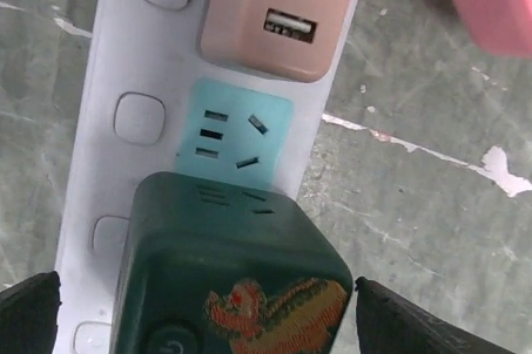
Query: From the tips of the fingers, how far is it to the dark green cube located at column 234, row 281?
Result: about 3.1 cm
